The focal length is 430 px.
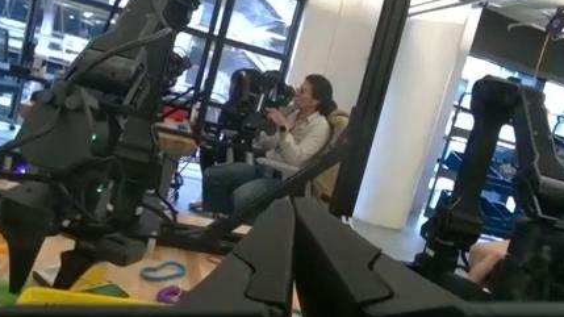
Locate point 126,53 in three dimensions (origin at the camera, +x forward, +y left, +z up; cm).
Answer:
(45.2, 17.0, 11.5)

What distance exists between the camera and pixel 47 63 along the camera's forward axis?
3681mm

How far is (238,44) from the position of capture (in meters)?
4.122

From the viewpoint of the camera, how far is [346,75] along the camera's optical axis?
4.230 metres

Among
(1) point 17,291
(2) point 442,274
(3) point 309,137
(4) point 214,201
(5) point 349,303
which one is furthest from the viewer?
(4) point 214,201

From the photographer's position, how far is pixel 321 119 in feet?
7.608

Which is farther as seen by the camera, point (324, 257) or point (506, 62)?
point (506, 62)

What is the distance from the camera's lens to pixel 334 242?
8.1 cm

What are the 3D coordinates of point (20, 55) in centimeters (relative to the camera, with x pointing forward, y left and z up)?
(361.2, 233.6, 91.5)

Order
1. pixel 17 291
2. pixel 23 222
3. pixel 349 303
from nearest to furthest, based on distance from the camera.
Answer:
1. pixel 349 303
2. pixel 23 222
3. pixel 17 291

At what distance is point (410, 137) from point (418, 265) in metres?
3.493

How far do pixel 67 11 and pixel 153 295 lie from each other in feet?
12.805

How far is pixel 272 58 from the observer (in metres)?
4.201

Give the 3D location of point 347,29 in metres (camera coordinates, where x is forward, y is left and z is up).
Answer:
(4.184, -0.640, 1.269)

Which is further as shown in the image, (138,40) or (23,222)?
(138,40)

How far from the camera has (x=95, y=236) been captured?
42.5 cm

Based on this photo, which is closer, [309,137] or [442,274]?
[442,274]

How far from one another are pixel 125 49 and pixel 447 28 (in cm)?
421.4

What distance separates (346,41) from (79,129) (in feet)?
13.387

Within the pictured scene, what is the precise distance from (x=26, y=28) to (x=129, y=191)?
3.815 m

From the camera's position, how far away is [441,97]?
419.8 cm

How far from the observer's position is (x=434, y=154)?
14.279 ft

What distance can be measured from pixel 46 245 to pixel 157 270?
157mm
